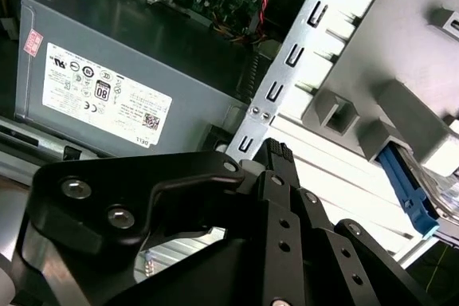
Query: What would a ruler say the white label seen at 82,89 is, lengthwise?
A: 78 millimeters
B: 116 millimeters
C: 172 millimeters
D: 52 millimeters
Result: A
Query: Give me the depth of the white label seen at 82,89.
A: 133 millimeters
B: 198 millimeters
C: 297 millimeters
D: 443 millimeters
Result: B
